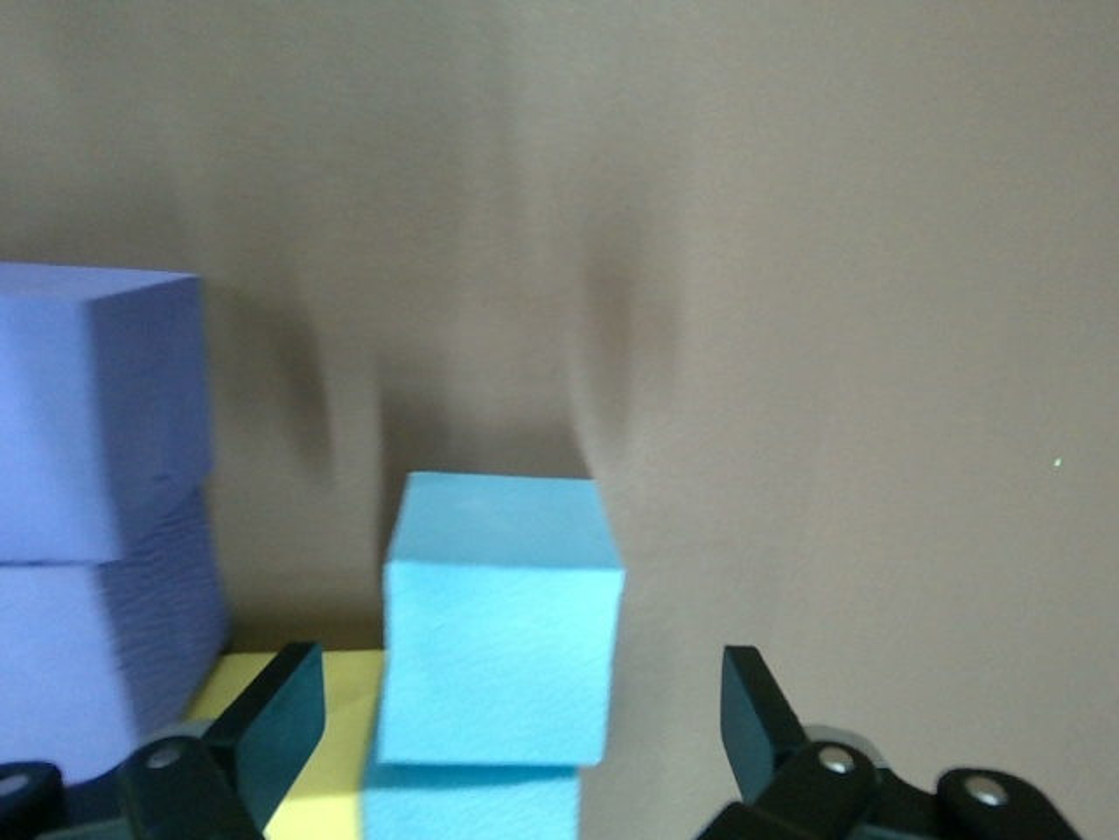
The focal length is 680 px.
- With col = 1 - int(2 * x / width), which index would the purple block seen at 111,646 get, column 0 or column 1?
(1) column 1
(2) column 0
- 1
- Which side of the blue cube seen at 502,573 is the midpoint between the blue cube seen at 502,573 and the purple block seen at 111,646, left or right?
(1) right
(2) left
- 2
